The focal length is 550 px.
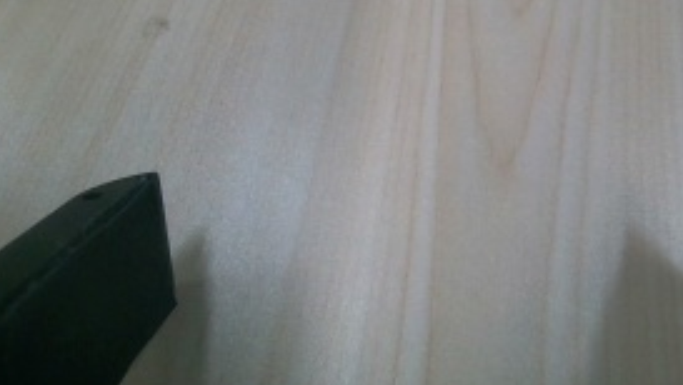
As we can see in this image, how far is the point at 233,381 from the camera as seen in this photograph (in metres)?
0.10

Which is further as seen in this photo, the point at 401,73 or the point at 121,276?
the point at 401,73

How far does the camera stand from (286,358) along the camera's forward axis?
0.314 feet

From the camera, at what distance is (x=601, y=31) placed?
118mm

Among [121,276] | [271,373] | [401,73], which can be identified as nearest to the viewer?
[121,276]

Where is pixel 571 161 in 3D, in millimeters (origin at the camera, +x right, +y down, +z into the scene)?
(47, -6, 106)

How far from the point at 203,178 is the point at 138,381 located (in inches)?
1.49

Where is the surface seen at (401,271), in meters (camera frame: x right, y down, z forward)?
(0.011, 0.014, 0.100)

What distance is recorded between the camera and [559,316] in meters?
0.10

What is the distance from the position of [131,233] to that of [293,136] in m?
0.04

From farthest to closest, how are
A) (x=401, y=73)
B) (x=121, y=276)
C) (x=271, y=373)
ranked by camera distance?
1. (x=401, y=73)
2. (x=271, y=373)
3. (x=121, y=276)

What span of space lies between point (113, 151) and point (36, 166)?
1.5 cm

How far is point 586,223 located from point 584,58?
0.128 ft

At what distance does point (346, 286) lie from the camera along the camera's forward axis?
100mm

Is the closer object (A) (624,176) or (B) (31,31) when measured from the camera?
(A) (624,176)

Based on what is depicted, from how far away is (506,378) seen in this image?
92 millimetres

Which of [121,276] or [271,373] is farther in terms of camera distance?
[271,373]

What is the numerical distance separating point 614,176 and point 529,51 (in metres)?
0.03

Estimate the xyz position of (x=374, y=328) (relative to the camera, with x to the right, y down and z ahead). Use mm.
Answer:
(6, 24, 97)

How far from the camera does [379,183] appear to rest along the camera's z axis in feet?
0.35

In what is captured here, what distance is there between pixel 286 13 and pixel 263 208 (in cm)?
4.8

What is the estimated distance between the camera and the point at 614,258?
0.10 metres

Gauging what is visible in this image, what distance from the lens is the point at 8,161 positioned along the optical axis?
114 millimetres
